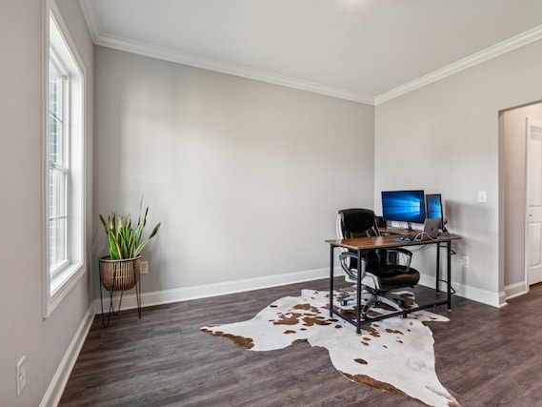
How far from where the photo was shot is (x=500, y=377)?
5.90 feet

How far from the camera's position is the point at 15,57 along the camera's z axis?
49.1 inches

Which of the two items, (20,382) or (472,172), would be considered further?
(472,172)

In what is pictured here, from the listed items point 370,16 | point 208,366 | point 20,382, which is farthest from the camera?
point 370,16

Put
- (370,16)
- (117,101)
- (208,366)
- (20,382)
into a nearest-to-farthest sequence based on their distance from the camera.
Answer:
(20,382) < (208,366) < (370,16) < (117,101)

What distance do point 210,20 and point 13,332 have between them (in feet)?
8.66

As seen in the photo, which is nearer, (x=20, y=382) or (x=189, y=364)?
(x=20, y=382)

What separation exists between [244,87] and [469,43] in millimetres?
2467

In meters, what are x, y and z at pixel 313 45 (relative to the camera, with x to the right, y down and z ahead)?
(0.45, -1.66, 3.01)

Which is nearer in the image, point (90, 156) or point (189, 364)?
point (189, 364)

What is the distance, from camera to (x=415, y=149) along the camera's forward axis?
390 cm

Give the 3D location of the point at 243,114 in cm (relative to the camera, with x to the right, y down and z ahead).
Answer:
(-33, -109, 357)

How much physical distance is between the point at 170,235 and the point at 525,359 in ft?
10.7

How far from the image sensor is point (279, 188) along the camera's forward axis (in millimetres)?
3809

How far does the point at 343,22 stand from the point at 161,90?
198cm

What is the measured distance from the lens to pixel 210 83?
339 cm

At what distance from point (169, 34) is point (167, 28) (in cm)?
11

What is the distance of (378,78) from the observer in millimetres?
3792

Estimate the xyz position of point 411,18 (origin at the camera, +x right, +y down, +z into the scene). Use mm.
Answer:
(1242, -1634, 2502)

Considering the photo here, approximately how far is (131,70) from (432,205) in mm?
3624

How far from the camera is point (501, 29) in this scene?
2614 mm

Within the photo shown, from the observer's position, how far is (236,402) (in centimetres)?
165

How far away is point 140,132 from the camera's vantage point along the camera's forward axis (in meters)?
3.08
